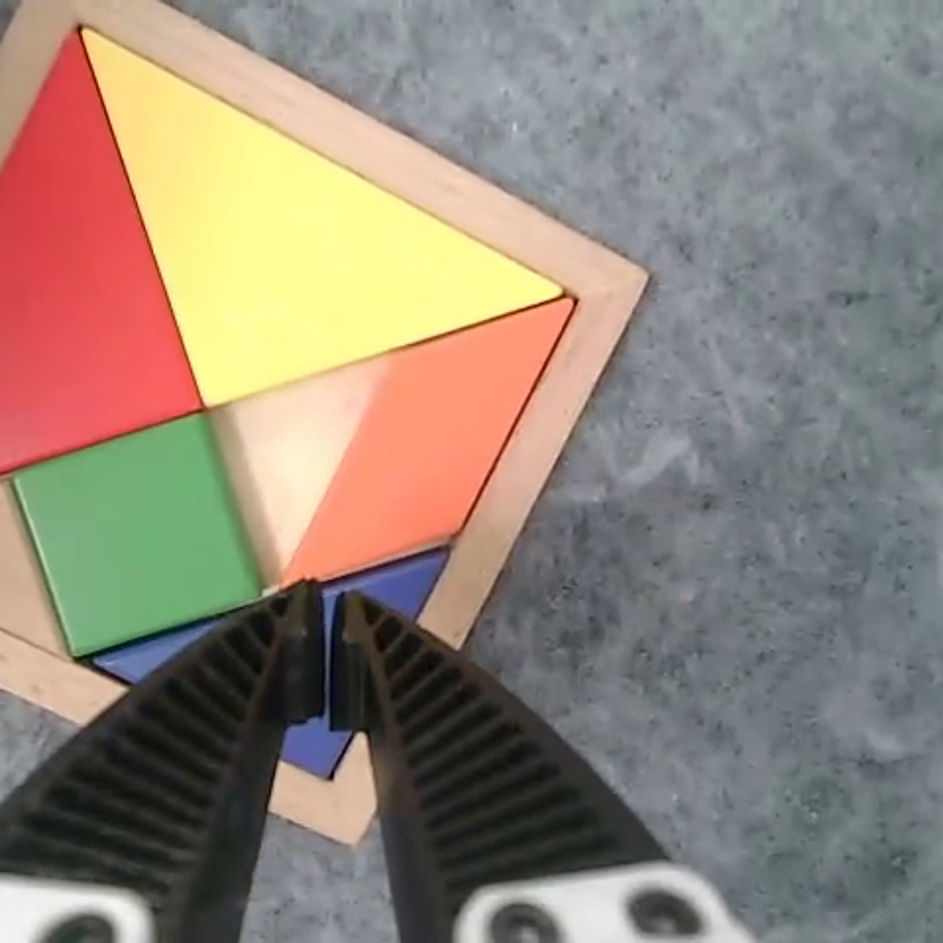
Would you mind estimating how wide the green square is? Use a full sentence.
The width across the green square works out to 4 cm.
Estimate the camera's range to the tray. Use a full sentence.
From the lens, the tray is about 17 cm away.
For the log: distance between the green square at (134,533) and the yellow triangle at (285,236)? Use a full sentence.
The distance separating the green square and the yellow triangle at (285,236) is roughly 6 cm.
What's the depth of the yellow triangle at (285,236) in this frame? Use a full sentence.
Looking through the camera, the yellow triangle at (285,236) is about 17 cm away.
